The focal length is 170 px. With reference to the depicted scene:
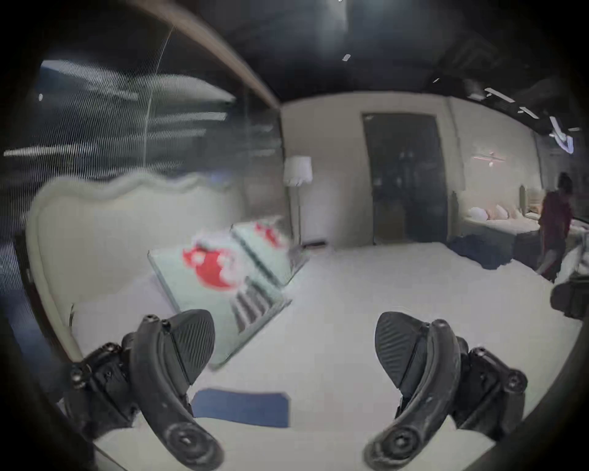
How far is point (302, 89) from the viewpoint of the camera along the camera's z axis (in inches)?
96.89

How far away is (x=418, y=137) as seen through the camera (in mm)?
2168

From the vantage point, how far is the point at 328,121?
251.3 centimetres

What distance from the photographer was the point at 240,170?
4.930 ft

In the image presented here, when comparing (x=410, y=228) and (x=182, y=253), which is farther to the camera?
(x=410, y=228)

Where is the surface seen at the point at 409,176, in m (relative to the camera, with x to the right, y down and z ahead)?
(1.892, -0.981, 2.375)

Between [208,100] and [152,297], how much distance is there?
4.807ft

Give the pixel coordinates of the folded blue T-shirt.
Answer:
(242, 407)

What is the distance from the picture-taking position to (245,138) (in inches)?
63.64

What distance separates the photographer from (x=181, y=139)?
0.830 m

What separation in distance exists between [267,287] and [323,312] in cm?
22.9

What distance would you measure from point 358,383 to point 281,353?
0.753ft

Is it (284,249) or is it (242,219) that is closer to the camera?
(284,249)

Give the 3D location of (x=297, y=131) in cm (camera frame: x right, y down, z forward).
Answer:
(5.0, -181.0, 268.0)

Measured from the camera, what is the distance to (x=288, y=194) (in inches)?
113.42

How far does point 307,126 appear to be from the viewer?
2.619 metres

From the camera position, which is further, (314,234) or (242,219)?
(314,234)

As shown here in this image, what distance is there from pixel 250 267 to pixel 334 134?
2740 mm
